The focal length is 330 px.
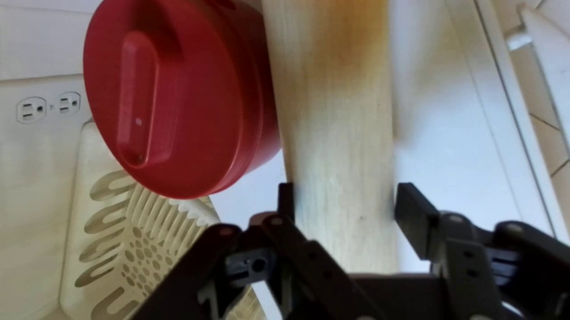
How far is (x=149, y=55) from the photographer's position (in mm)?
160

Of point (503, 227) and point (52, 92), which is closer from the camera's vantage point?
point (503, 227)

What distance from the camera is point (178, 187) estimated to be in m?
0.194

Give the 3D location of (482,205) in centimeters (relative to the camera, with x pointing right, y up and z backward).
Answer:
(10.6, -2.3, -17.8)

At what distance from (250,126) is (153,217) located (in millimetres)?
488

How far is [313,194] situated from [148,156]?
3.74 inches

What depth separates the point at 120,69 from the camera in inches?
7.10

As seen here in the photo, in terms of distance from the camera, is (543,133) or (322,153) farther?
(543,133)

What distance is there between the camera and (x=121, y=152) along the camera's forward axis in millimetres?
197

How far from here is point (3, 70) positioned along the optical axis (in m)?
0.316

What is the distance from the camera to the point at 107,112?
203 mm

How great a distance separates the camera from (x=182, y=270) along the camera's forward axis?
0.097 m

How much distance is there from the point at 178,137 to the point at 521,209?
186 mm

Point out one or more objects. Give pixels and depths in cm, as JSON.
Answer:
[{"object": "container", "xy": [191, 97], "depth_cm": 16.6}, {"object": "rolling pin", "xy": [335, 133], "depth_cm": 15.1}]

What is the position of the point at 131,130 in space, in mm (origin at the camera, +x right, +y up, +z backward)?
(-89, 18, -187)

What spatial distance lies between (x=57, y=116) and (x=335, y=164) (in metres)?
0.387

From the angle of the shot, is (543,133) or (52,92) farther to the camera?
(52,92)

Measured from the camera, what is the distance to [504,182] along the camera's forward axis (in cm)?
16.9
